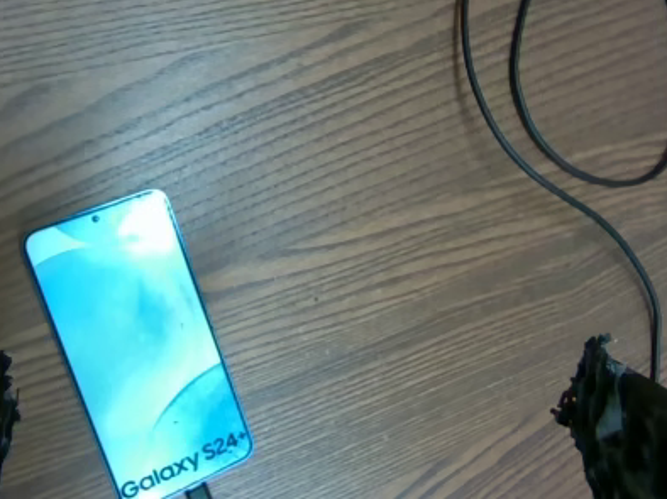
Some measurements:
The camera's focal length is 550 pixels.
From where the picture was taken, the phone is about 28.3 cm away.
For alignment with the phone, the direction of travel is left.
